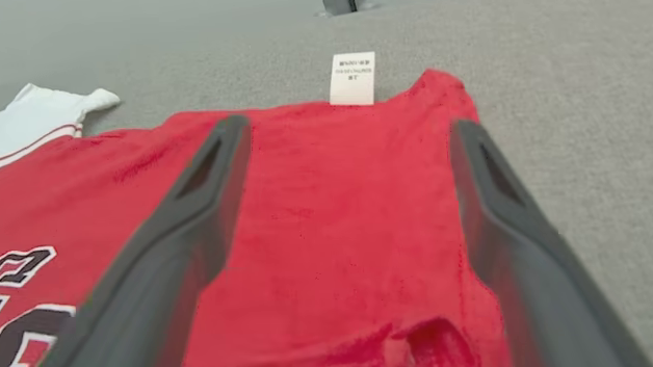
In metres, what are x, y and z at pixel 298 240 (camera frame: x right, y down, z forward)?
(-0.012, 0.025, 0.232)

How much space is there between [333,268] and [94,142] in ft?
0.657

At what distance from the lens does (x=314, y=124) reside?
28.0 centimetres

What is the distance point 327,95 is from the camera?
31.6cm

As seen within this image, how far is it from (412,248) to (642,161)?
0.109 metres

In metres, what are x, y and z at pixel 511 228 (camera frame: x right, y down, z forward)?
(0.029, 0.007, 0.080)

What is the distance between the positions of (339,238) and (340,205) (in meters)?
0.019

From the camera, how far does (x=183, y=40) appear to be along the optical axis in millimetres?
787

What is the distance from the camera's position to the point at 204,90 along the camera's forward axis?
0.368 meters

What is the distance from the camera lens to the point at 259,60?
0.386 metres

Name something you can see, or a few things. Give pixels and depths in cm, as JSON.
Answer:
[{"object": "garment", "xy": [338, 224], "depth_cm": 23.2}]

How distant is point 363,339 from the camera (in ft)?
0.599

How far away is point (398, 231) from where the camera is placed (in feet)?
0.713

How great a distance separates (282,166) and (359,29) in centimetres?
16.9

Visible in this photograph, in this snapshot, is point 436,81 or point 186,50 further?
point 186,50

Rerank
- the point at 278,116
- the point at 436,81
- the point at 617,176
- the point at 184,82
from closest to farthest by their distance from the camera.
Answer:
the point at 617,176
the point at 436,81
the point at 278,116
the point at 184,82

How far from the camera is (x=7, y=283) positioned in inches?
10.54

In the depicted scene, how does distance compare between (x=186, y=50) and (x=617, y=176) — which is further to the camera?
(x=186, y=50)
